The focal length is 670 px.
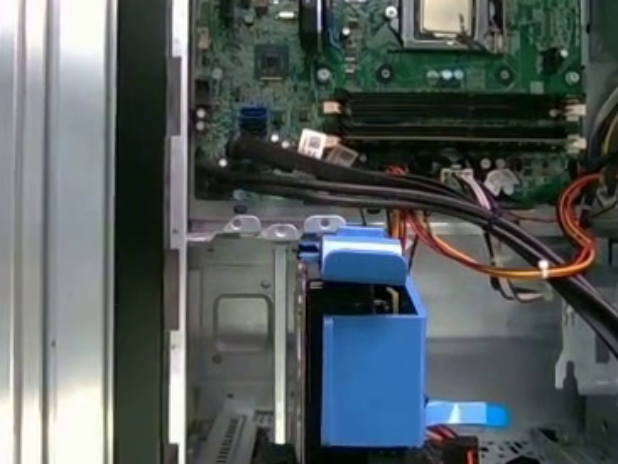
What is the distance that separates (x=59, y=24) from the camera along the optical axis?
430mm

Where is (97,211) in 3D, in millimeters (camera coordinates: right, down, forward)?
(-136, -13, 430)

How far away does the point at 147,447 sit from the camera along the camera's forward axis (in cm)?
25.8

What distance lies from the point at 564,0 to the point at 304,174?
21.3 cm

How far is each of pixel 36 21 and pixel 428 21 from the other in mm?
252

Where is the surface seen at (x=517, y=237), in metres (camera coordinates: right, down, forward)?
(0.110, 0.003, 0.350)

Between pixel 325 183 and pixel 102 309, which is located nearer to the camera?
pixel 325 183

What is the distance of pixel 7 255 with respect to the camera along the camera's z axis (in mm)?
430

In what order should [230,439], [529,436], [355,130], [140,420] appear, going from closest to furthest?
[140,420], [230,439], [355,130], [529,436]

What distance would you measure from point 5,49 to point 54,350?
19.7 cm

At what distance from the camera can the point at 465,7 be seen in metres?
0.409

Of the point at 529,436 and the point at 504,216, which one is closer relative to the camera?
the point at 504,216

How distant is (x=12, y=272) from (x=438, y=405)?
0.997ft

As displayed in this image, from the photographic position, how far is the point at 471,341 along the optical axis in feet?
1.420

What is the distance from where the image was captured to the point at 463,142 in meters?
0.395

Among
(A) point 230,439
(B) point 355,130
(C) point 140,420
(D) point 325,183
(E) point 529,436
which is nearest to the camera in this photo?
(C) point 140,420

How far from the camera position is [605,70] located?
42.7 centimetres

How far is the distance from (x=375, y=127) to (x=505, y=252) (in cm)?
10.6

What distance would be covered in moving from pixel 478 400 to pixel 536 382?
39 millimetres

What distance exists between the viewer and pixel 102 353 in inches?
16.96

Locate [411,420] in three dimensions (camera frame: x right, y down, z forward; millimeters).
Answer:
(19, 35, 126)

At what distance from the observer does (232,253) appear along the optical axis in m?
0.427

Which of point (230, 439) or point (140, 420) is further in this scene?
point (230, 439)
